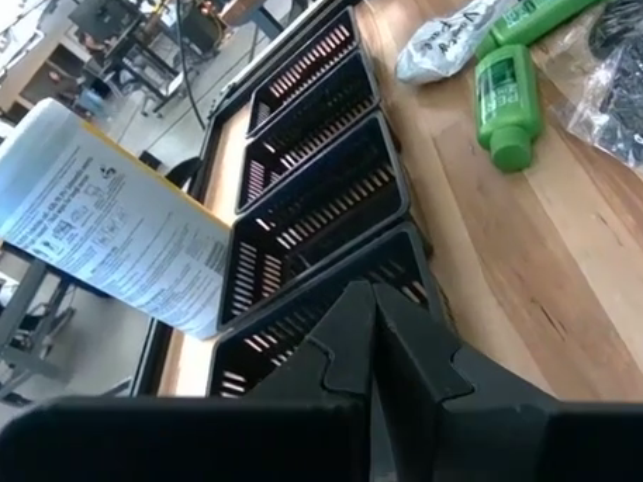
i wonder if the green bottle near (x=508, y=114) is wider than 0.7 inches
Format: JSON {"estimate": true}
